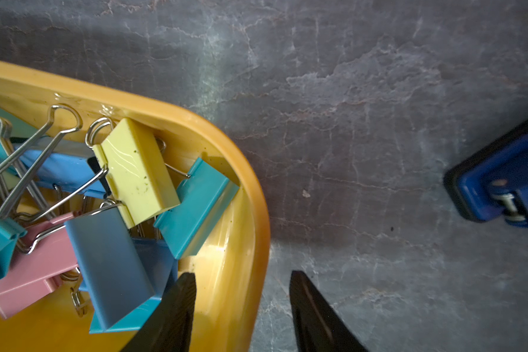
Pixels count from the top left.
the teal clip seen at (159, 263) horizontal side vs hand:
left
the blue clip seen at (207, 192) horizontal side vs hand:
left
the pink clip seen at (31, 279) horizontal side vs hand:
left
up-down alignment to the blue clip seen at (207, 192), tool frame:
up: 2.6 cm
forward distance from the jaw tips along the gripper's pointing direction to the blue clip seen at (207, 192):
3.7 cm
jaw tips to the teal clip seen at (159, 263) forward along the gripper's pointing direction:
2.3 cm
